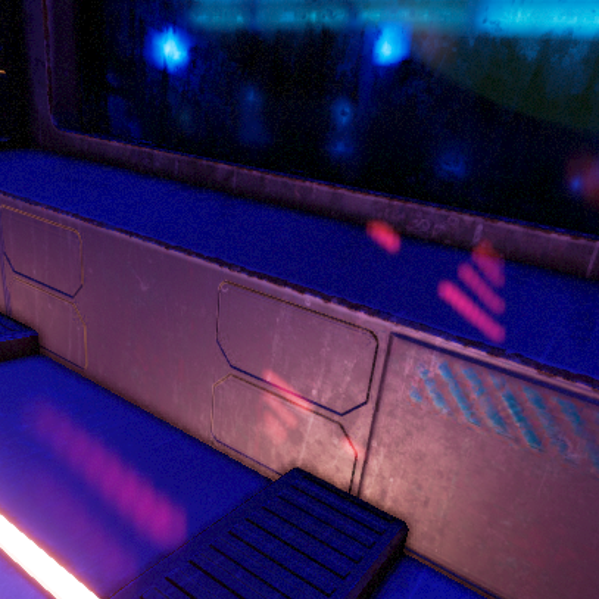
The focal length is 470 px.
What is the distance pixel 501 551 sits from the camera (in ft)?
3.50

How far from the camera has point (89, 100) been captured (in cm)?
297

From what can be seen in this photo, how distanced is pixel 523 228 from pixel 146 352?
4.55 feet

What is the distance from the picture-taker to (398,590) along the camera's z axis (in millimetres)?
1119

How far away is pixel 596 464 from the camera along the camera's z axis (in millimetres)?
912

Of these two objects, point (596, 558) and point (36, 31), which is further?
point (36, 31)

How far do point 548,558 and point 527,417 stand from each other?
362mm

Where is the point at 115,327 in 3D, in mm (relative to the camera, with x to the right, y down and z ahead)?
(-684, 121, 1915)

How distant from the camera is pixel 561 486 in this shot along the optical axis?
96 centimetres

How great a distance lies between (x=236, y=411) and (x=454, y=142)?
48.3 inches

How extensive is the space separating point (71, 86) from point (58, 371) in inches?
66.2

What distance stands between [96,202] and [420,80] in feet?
4.43

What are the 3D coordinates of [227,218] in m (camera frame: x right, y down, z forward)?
(-0.26, -0.29, 1.89)

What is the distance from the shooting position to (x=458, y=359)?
108 cm

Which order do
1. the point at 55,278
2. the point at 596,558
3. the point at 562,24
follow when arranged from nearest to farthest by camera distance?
the point at 596,558
the point at 562,24
the point at 55,278

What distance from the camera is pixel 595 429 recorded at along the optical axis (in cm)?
91

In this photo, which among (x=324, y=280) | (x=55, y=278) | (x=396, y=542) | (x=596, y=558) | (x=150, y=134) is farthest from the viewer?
(x=150, y=134)

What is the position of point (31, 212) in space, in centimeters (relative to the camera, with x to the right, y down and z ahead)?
(-105, -33, 212)

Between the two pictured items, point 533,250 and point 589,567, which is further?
point 533,250

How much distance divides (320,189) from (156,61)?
4.14ft

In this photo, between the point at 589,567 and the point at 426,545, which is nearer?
the point at 589,567

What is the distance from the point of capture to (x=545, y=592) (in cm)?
101

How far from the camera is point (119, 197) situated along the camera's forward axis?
2.14 m
